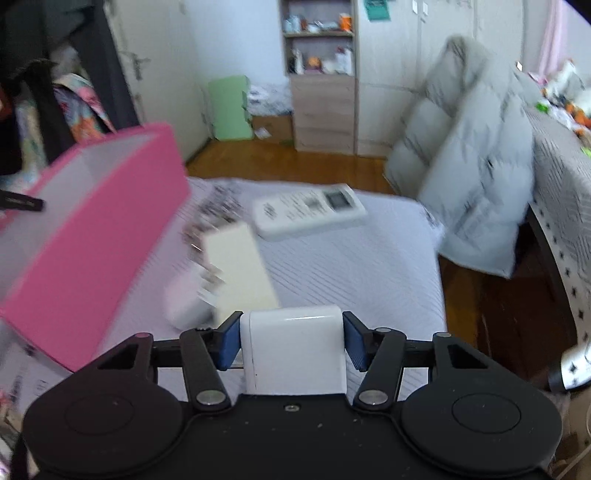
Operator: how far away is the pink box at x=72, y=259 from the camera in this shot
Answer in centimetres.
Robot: about 17.3 centimetres
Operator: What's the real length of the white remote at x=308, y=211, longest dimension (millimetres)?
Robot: about 121 millimetres
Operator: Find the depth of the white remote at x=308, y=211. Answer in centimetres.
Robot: about 29.3 centimetres
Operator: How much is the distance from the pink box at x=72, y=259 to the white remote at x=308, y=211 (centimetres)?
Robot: about 23.6 centimetres
